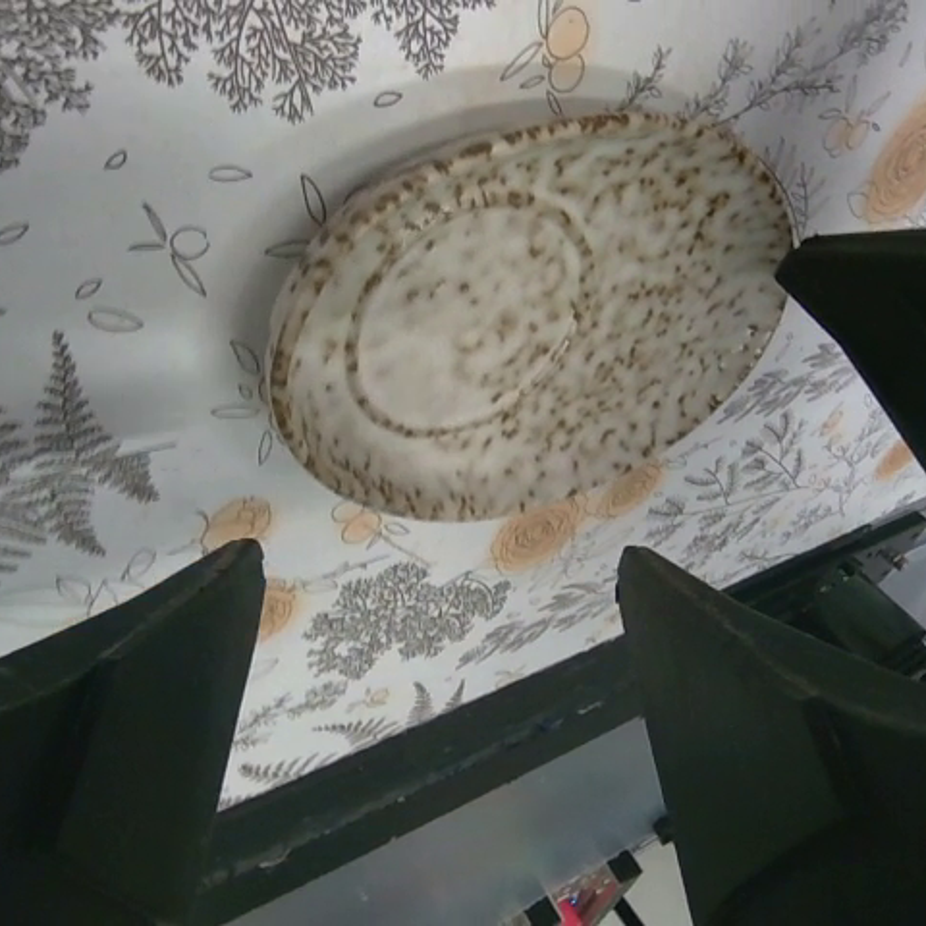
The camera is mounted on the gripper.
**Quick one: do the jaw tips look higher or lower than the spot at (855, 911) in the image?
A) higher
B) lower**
A

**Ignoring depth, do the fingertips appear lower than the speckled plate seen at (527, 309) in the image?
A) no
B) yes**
B

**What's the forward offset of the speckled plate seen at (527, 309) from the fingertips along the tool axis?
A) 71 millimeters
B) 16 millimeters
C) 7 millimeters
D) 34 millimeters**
A

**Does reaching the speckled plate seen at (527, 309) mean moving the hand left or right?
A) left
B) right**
B

